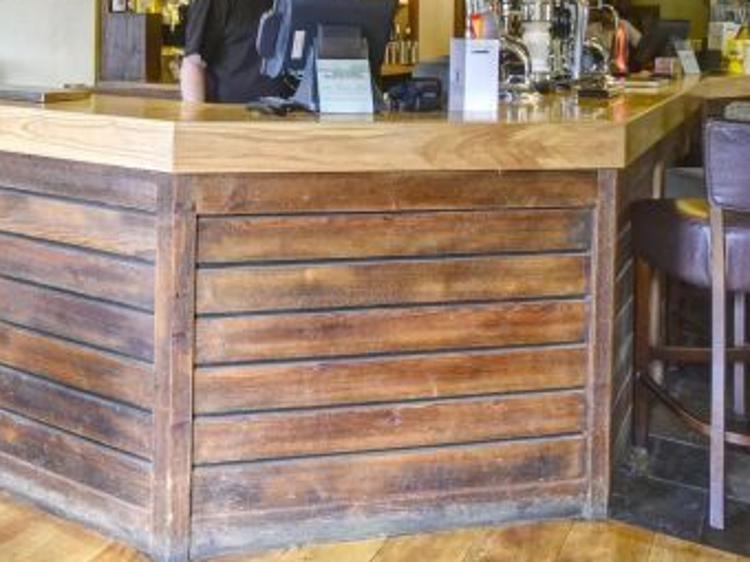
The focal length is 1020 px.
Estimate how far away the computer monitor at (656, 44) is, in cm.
600.2
